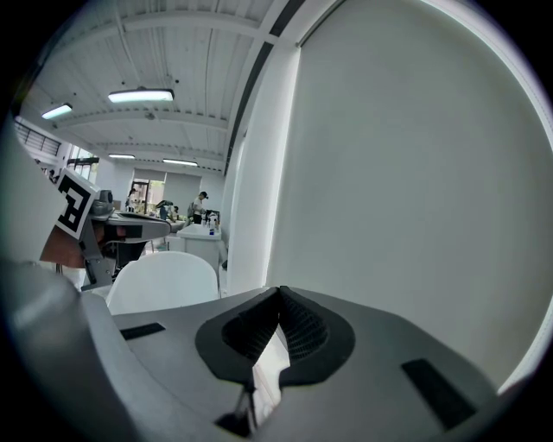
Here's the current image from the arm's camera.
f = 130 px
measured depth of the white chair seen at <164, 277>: 83.3 centimeters
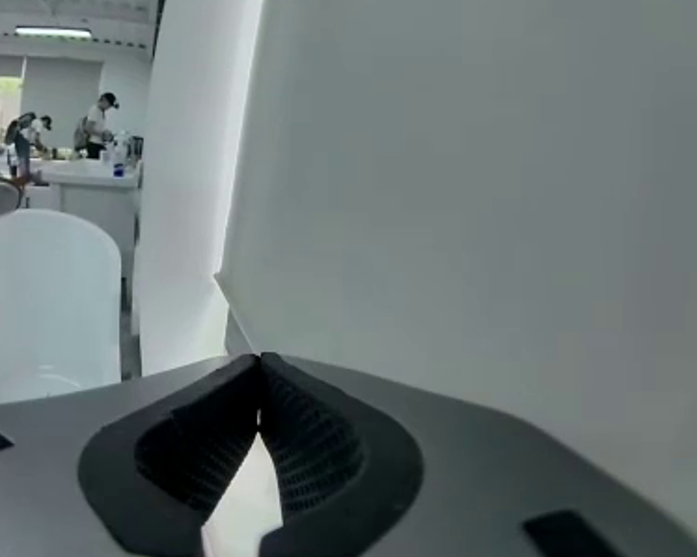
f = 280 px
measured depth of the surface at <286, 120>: 33.4 centimeters
